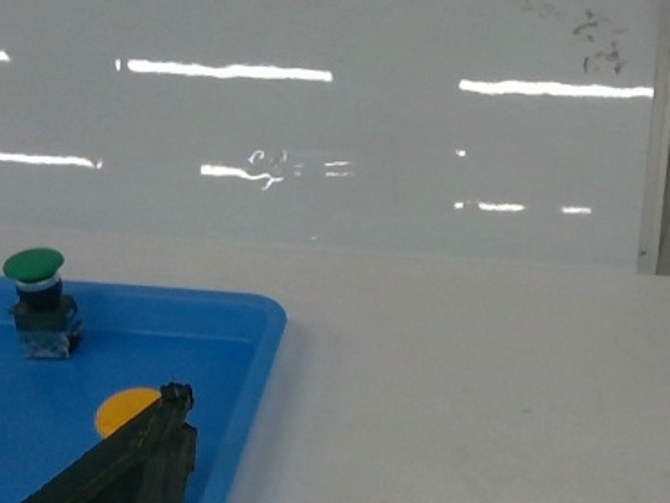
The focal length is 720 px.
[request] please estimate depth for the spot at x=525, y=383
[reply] 522 mm
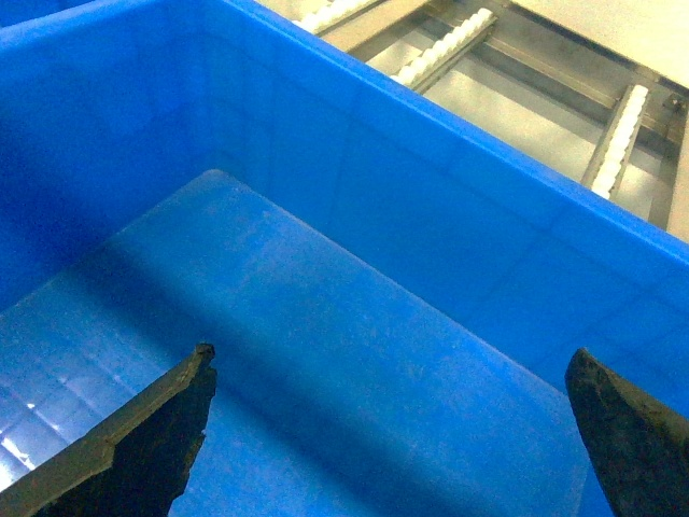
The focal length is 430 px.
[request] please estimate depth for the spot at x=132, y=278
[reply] 323 mm
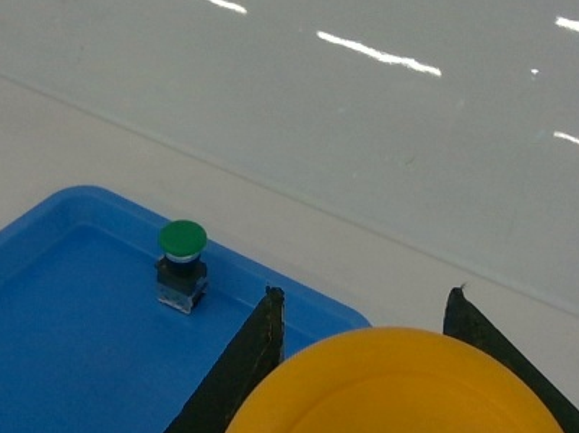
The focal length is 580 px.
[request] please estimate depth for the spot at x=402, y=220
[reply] 604 mm
